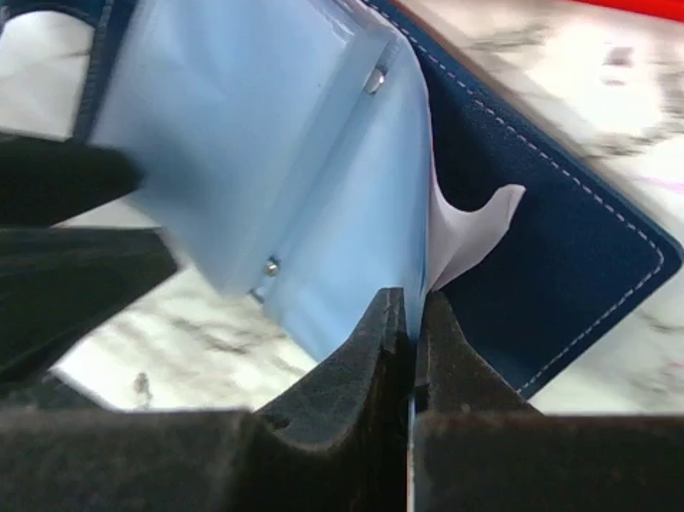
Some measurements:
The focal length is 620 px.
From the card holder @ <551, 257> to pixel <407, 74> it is 56 millimeters.
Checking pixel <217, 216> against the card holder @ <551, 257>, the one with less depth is the card holder @ <551, 257>.
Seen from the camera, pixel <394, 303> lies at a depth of 132 millimeters.
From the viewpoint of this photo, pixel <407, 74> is 143 millimeters away.
